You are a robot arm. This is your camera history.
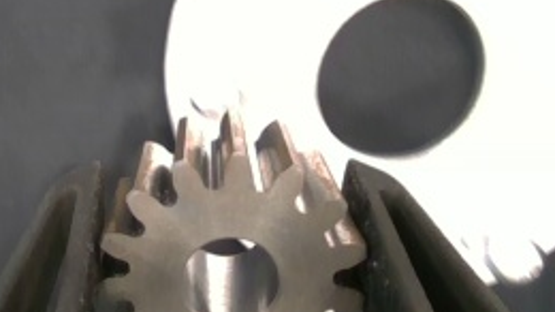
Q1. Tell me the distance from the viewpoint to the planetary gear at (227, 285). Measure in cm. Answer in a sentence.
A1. The planetary gear at (227, 285) is at a depth of 11.4 cm.

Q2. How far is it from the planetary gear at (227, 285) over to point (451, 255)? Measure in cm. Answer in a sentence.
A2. Taking depth into account, the planetary gear at (227, 285) and point (451, 255) are 3.6 cm apart.

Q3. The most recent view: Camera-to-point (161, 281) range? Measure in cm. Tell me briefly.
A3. The camera sees point (161, 281) at a depth of 10.4 cm.

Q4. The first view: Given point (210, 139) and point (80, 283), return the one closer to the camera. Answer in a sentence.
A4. Of point (210, 139) and point (80, 283), the camera is closer to point (80, 283).

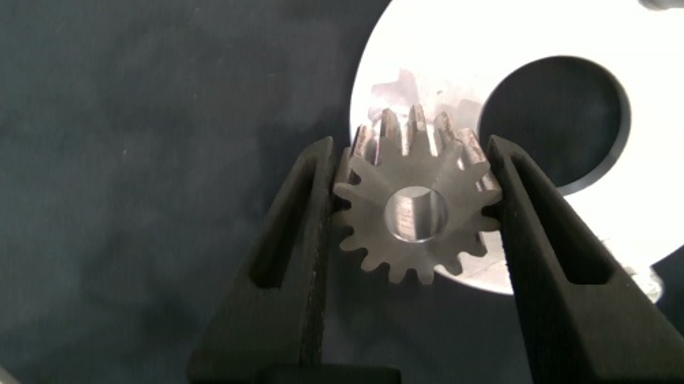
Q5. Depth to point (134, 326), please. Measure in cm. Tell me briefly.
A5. In camera coordinates, point (134, 326) has a depth of 22.2 cm.

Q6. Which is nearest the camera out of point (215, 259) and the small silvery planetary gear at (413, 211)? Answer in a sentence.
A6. In the depth comparison of point (215, 259) and the small silvery planetary gear at (413, 211), the closer one is the small silvery planetary gear at (413, 211).

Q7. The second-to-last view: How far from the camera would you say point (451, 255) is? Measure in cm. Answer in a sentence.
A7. Relative to the camera, point (451, 255) sits at a depth of 10.0 cm.

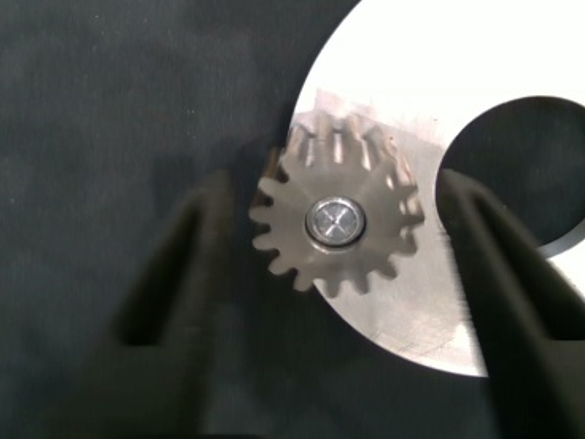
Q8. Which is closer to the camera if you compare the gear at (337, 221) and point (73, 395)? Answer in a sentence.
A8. Between the gear at (337, 221) and point (73, 395), the one more in the foreground is point (73, 395).

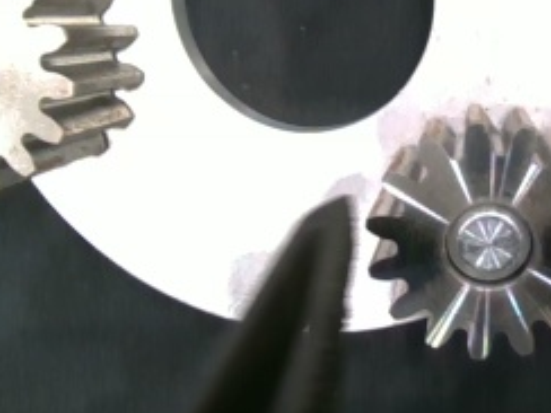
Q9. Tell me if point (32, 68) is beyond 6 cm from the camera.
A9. yes

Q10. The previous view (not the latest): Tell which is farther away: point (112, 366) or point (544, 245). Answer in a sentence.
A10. Of point (112, 366) and point (544, 245), the more distant from the viewpoint is point (544, 245).

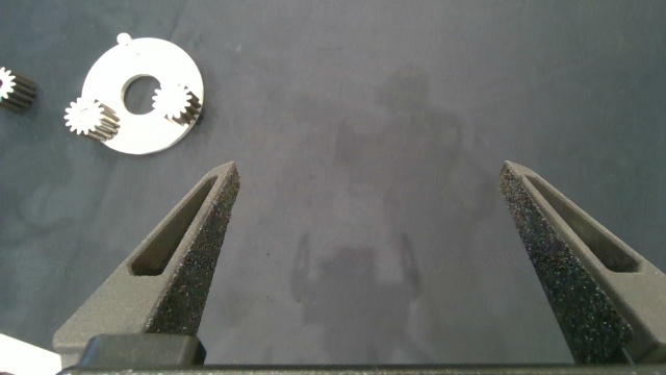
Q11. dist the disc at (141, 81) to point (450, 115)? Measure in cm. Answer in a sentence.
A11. Measured in 3D, the distance from the disc at (141, 81) to point (450, 115) is 36.4 cm.

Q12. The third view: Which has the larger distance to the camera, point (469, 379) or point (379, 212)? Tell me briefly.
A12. For point (469, 379) versus point (379, 212), the deeper object is point (469, 379).

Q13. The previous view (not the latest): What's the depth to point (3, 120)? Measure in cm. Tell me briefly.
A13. Point (3, 120) appears at a camera distance of 13.5 cm.

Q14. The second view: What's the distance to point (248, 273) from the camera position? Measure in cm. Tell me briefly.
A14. Point (248, 273) lies at roughly 8.1 cm from the camera.

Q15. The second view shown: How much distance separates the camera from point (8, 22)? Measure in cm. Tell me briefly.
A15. The range from the camera to point (8, 22) is 16.4 cm.

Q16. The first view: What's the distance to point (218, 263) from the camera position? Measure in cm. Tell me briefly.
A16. Measured from the camera, point (218, 263) is 11.7 cm away.

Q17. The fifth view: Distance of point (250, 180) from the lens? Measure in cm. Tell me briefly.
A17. The camera depth at point (250, 180) is 37.6 cm.

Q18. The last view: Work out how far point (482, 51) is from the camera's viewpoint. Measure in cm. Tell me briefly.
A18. Point (482, 51) lies at roughly 39.2 cm from the camera.

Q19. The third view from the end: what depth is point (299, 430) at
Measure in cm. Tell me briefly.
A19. The camera's distance to point (299, 430) comes out to 20.3 cm.

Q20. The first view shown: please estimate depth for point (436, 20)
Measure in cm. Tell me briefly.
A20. Point (436, 20) lies at roughly 22.0 cm from the camera.

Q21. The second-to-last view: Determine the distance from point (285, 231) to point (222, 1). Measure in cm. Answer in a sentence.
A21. The direct distance between point (285, 231) and point (222, 1) works out to 4.9 cm.

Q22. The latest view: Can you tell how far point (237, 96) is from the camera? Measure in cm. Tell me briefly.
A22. In camera coordinates, point (237, 96) has a depth of 39.2 cm.

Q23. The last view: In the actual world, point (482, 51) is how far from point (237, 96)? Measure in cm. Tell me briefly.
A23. The 3D distance between point (482, 51) and point (237, 96) comes to 28.9 cm.

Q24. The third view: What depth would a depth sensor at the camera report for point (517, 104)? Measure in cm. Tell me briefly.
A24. The distance between the lens and point (517, 104) is 14.6 cm.

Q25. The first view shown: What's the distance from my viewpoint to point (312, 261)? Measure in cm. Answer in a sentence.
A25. The estimated depth of point (312, 261) from the camera is 10.6 cm.

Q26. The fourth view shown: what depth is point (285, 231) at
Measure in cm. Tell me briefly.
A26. The distance between the lens and point (285, 231) is 15.8 cm.

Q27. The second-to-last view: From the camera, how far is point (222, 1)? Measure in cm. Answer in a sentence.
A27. The estimated depth of point (222, 1) from the camera is 15.8 cm.

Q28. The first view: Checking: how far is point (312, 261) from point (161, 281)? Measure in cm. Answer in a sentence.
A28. Point (161, 281) lies at a distance from point (312, 261) of about 2.3 cm.

